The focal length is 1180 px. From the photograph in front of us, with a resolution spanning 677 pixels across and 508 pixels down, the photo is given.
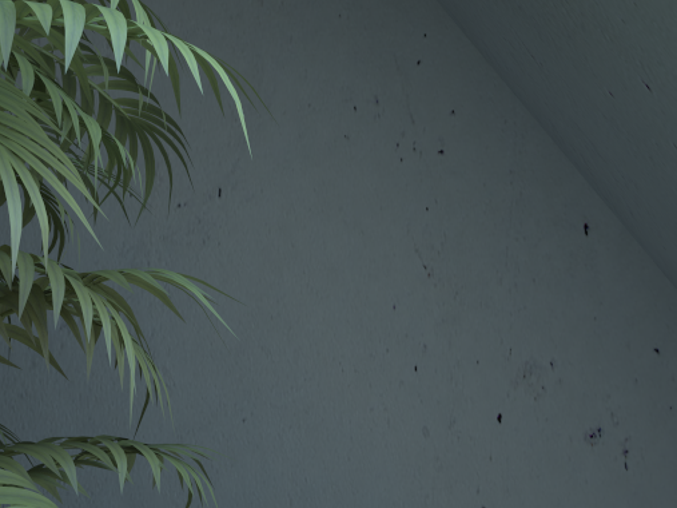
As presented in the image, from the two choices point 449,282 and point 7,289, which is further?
point 449,282

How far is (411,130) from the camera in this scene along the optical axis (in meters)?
2.10

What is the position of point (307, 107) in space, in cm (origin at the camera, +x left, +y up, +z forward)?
(5, 26, 209)

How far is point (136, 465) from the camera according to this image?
2114 mm

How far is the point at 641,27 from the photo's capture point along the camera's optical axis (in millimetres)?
1250

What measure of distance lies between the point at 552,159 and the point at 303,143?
0.44 m

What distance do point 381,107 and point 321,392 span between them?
512mm

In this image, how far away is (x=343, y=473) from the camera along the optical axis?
2.12 meters

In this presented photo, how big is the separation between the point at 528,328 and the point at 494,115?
39 cm

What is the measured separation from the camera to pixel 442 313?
2106mm

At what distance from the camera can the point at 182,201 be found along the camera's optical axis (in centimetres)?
210

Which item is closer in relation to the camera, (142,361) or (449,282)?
(142,361)

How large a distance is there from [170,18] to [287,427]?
0.74 metres

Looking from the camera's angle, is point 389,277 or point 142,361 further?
point 389,277

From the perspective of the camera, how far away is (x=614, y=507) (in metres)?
2.12

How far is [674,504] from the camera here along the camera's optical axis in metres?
2.12

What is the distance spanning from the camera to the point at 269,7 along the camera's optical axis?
209 cm

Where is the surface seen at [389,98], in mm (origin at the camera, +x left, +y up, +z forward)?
(-90, 276, 2093)

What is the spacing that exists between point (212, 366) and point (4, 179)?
1.27 meters

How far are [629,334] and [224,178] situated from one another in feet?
2.54

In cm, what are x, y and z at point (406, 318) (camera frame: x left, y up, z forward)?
(-12, -11, 211)
